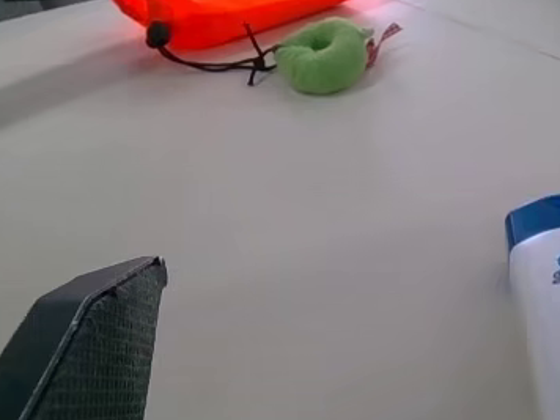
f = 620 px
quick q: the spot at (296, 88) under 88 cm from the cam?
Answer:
Yes.
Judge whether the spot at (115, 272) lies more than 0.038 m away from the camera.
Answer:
Yes.
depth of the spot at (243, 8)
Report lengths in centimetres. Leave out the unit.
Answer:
44.9
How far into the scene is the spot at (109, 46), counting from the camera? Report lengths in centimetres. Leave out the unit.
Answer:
49.6
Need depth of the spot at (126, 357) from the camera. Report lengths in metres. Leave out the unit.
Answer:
0.083
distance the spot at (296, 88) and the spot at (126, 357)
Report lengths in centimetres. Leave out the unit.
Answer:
31.4
